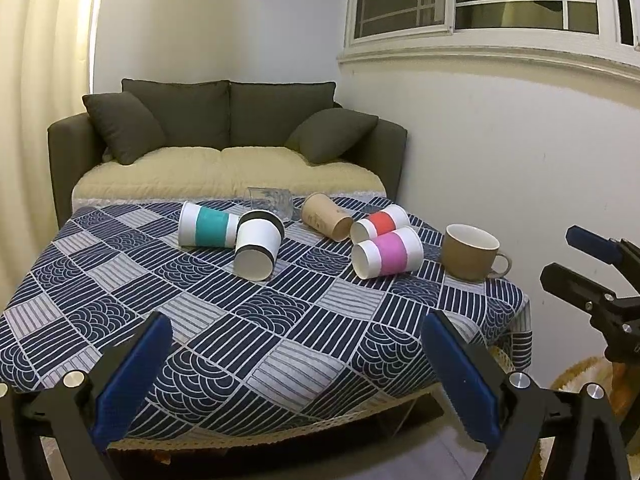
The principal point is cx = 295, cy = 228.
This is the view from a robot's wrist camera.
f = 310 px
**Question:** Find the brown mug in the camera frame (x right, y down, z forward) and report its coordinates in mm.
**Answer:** 271, 38, 438

